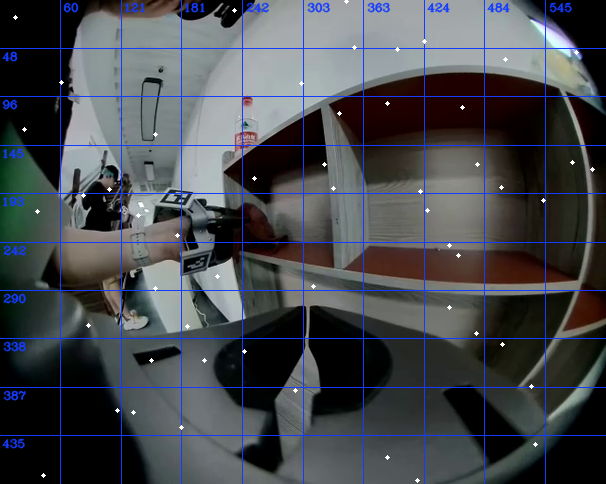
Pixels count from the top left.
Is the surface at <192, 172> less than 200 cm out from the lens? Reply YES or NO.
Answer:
YES.
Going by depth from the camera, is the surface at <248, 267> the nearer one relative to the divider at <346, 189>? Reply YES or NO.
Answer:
NO.
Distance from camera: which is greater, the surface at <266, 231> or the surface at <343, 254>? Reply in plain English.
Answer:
Comparing the surface at <266, 231> with the surface at <343, 254>, the object at greater depth is the surface at <266, 231>.
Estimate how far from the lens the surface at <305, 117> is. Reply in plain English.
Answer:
In this image, the depth of the surface at <305, 117> is roughly 16.1 cm.
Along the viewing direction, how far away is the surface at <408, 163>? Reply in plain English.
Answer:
The z-distance from the camera to the surface at <408, 163> is 19.7 cm.
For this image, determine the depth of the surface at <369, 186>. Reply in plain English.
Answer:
As far as I can tell, the surface at <369, 186> is 24.7 cm from the camera.
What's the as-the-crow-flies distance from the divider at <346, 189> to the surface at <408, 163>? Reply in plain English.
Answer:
The segment joining the divider at <346, 189> and the surface at <408, 163> has a length of 14.0 cm.
